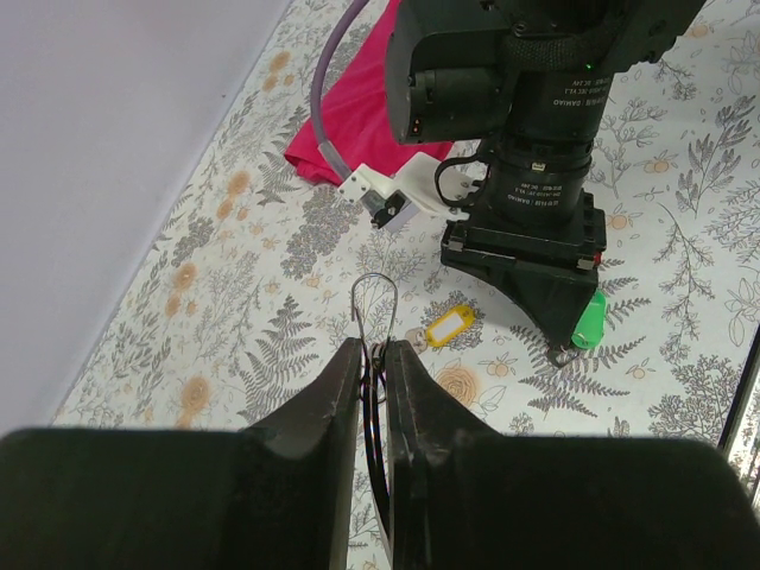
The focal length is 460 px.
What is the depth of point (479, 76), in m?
0.217
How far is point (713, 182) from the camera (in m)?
0.354
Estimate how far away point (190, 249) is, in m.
0.633
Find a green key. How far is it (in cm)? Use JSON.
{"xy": [589, 331], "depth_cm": 35.2}
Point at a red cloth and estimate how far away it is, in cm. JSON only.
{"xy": [358, 124], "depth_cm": 53.4}
